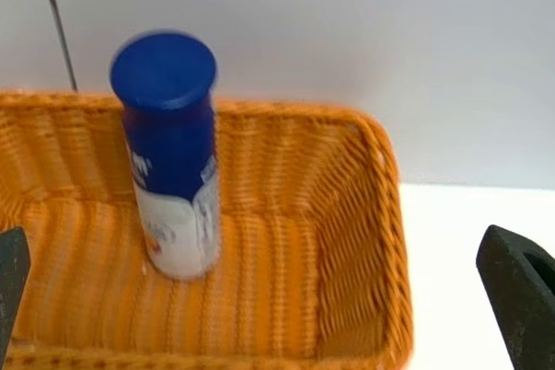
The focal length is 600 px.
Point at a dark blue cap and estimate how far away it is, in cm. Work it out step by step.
Position in the image: (164, 63)
Edges: (110, 71), (215, 71)
Size in pixels = 215 - 110 = 105 px
Physical size: about 5.0 cm
Depth = focal length * physical size / size in pixels = 600 * 5.0 / 105 = 28.6 cm
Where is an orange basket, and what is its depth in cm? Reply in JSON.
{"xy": [291, 319], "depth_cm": 41.5}
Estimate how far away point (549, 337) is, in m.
0.093
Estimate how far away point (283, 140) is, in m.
0.408
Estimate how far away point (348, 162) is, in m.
0.405
